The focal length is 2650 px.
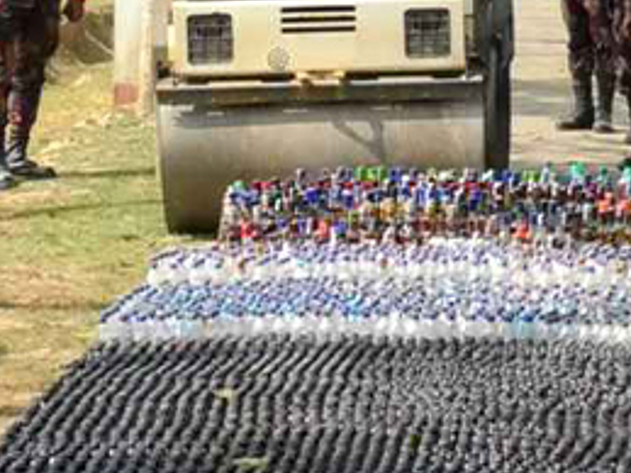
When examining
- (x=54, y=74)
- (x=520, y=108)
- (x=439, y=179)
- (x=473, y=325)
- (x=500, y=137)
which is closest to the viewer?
(x=473, y=325)

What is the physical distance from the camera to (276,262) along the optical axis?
10.9 m

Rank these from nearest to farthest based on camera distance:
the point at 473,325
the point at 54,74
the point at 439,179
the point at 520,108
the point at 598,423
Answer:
the point at 598,423, the point at 473,325, the point at 439,179, the point at 520,108, the point at 54,74

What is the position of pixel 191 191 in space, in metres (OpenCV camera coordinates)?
(-0.62, -0.22, 13.18)

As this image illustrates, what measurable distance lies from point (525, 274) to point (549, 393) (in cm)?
178

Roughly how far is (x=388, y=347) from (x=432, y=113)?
3246 mm

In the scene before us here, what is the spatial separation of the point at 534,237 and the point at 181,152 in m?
2.29

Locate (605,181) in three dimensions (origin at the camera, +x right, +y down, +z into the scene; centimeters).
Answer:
(130, -24, 1185)

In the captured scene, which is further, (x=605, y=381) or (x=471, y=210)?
(x=471, y=210)

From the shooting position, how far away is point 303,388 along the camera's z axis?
9007 millimetres

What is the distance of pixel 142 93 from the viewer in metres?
20.7

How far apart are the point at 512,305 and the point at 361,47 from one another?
2.87 meters

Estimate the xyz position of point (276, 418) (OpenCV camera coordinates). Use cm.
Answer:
(-13, 59, 859)

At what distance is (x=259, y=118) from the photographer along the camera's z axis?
13.0m

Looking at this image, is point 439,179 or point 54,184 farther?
point 54,184

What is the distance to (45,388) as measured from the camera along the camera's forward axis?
9.54 meters

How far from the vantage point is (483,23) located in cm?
1359

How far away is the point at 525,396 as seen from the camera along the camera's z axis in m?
8.98

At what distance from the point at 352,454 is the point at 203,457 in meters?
0.45

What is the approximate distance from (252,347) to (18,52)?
20.3ft

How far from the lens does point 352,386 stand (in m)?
9.08

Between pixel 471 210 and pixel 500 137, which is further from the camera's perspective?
pixel 500 137

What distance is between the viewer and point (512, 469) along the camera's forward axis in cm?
793
